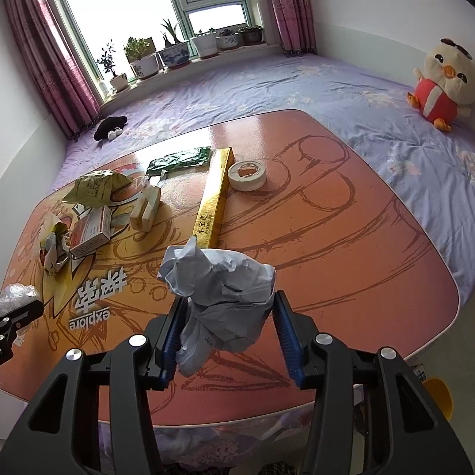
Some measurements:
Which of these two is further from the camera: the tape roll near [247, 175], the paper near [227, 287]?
tape roll
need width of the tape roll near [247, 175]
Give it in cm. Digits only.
3.6
